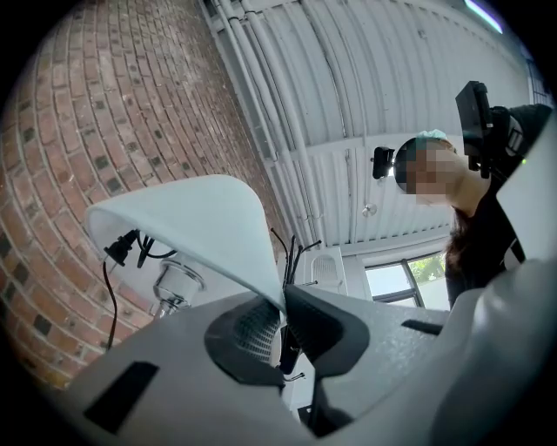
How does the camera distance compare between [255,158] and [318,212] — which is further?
[318,212]

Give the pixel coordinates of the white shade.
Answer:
(201,218)

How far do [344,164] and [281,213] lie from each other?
1.042 m

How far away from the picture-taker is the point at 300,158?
1.215m

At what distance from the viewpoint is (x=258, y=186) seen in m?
1.139

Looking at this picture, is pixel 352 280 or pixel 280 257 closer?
pixel 280 257

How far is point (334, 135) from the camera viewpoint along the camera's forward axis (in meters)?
1.331

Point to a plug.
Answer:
(121,247)

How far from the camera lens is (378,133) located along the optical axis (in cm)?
118.8

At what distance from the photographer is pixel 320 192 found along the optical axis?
5.997 feet

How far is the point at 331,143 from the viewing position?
123.9 centimetres

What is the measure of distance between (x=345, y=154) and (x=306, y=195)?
721mm

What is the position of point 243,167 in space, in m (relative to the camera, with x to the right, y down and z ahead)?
(-0.274, -0.398, 0.931)

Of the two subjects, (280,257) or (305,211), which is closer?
(280,257)

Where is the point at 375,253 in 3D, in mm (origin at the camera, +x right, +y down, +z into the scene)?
(1793, 624, 2114)

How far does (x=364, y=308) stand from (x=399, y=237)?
9.994 ft

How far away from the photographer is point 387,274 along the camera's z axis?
2.017 metres

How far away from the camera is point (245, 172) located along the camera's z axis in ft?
3.163

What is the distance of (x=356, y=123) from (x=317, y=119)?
462mm
